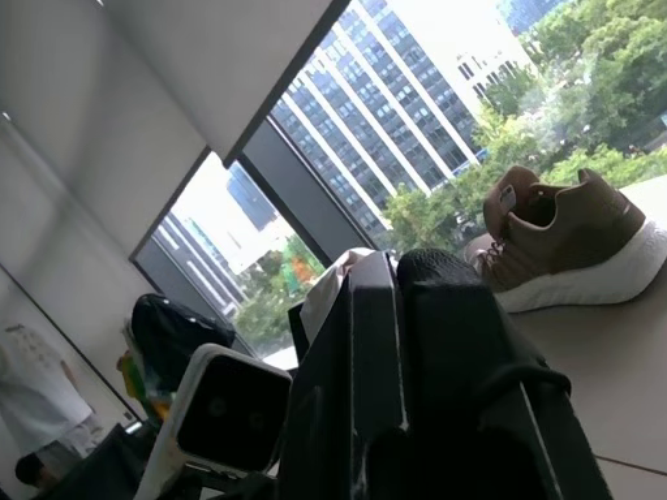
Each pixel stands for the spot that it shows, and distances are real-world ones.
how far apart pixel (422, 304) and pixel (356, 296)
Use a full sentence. The distance separating pixel (422, 304) and pixel (356, 296) is roughly 0.9 centimeters.
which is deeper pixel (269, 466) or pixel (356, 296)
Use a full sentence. Of pixel (269, 466) and pixel (356, 296), the more remote from the camera is pixel (269, 466).
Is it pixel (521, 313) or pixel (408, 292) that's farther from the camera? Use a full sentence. Depth comparison of pixel (521, 313) and pixel (408, 292): the farther is pixel (521, 313).
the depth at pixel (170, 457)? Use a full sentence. Judging by eye, pixel (170, 457) is 20.9 centimeters from the camera.
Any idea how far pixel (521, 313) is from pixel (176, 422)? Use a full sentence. The distance separating pixel (521, 313) and pixel (176, 422) is roughly 38.2 centimeters.
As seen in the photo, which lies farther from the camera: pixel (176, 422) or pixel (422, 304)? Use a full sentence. Of pixel (176, 422) and pixel (422, 304), the more distant from the viewpoint is pixel (176, 422).
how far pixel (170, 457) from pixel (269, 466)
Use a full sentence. The estimated distance from pixel (269, 466) to pixel (170, 457) is 3.9 centimeters.
